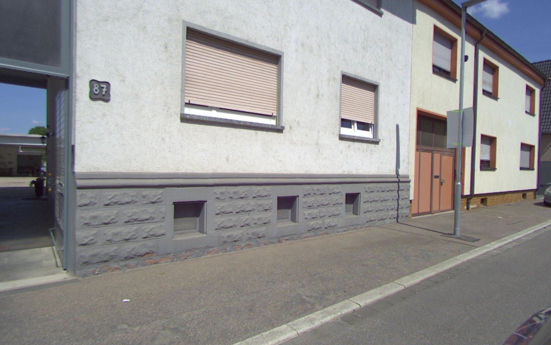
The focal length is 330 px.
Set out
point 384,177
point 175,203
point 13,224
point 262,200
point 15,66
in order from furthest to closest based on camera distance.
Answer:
point 384,177 > point 13,224 > point 262,200 > point 175,203 > point 15,66

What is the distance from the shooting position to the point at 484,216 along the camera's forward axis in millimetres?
10654

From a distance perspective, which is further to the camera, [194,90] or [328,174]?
[328,174]

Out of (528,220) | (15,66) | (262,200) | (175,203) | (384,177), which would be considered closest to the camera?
(15,66)

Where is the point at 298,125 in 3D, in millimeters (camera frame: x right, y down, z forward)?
(461, -901, 6624)

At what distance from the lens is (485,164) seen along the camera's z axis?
550 inches

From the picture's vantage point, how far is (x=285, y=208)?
655 cm

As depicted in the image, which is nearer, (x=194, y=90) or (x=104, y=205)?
(x=104, y=205)

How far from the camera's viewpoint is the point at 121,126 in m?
4.42

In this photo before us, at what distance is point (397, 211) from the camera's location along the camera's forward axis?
8.95 meters

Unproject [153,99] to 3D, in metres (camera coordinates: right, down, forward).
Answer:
(-1.78, -1.02, 4.69)

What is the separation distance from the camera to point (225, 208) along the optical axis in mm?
5388

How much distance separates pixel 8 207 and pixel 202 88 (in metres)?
7.46

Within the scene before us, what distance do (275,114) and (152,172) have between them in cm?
276

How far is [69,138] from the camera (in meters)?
4.18

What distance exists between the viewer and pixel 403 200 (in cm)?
916

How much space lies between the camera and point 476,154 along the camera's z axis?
40.7ft

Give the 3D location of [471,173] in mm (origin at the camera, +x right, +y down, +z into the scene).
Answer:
(7128, 48, 12369)

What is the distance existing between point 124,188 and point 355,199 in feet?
17.7

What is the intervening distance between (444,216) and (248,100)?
7.57 metres

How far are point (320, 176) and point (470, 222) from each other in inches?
201

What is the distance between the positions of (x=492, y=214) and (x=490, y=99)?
4793mm

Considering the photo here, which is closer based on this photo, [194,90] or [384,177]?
[194,90]
